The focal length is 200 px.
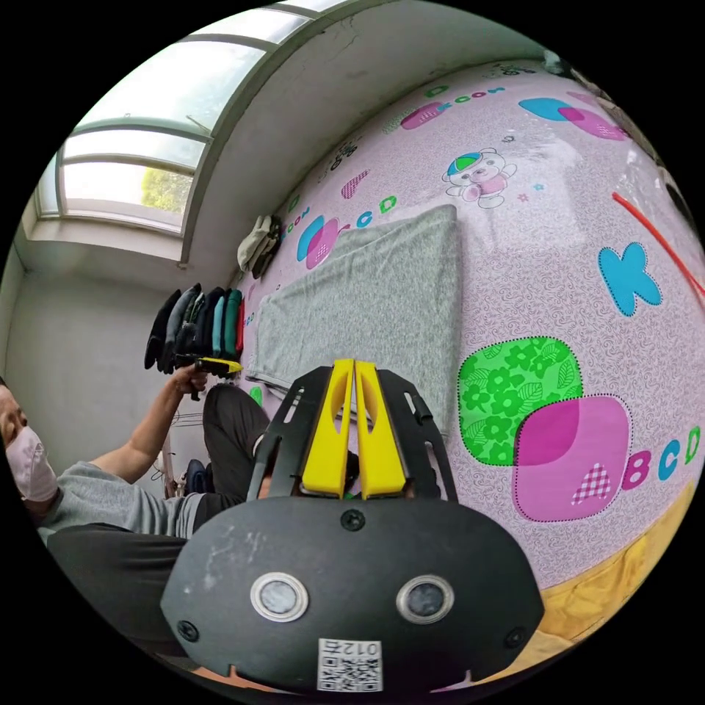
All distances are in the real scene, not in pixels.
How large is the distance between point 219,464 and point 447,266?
672 mm

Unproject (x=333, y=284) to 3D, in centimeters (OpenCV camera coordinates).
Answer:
(-4.2, -14.9, 39.7)

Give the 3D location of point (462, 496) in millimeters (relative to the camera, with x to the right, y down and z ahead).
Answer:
(131, 167, 196)

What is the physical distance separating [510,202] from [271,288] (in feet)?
2.537

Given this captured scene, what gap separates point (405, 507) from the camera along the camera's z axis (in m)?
0.046

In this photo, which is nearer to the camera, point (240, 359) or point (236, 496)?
point (236, 496)

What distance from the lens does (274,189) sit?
793mm

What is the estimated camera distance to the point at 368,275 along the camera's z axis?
33.6 cm

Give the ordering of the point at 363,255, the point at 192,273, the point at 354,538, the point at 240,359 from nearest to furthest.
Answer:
the point at 354,538 → the point at 363,255 → the point at 240,359 → the point at 192,273

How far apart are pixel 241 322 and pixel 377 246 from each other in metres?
0.909

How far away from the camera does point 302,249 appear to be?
58.8cm

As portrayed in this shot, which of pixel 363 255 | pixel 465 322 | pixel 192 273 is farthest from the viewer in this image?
pixel 192 273

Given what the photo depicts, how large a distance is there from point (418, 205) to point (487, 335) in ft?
0.864

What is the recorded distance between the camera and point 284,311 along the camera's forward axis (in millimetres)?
528

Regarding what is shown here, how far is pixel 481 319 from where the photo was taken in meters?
0.215

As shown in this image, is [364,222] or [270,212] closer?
[364,222]

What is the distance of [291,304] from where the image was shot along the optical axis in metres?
0.506

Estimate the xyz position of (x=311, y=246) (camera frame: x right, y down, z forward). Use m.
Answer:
(-0.126, -0.331, 0.548)

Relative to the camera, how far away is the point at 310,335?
431 millimetres

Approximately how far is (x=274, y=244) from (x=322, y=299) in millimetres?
555

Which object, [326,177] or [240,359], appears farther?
[240,359]

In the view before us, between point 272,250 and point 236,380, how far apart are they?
0.643 m

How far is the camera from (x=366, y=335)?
1.057 ft
